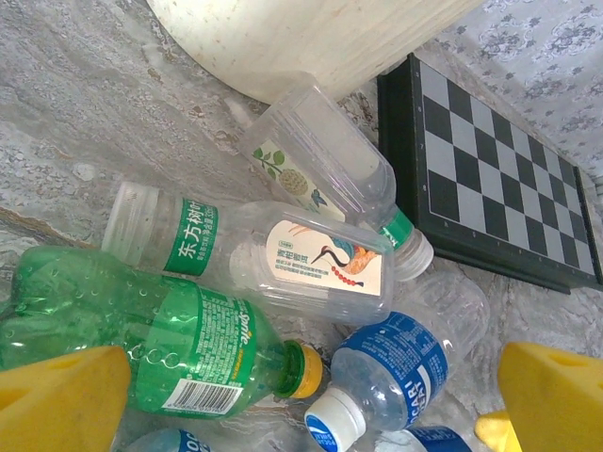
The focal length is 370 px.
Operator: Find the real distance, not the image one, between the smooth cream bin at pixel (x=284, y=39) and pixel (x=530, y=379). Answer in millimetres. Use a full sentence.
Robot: Pixel (x=530, y=379) lies at a distance from the smooth cream bin at pixel (x=284, y=39) of about 213 millimetres.
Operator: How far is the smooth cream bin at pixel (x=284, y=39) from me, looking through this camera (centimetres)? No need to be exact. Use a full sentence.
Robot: The distance from the camera to the smooth cream bin at pixel (x=284, y=39) is 22 centimetres.
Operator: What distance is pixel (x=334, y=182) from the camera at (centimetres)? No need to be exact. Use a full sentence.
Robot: The depth of pixel (x=334, y=182) is 24 centimetres.
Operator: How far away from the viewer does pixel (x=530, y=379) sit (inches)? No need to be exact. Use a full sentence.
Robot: In camera coordinates, pixel (x=530, y=379) has a depth of 3 inches.
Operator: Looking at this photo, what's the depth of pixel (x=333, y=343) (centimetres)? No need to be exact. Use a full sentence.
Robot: The distance between the lens and pixel (x=333, y=343) is 27 centimetres.
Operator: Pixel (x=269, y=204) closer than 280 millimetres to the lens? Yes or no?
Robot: yes
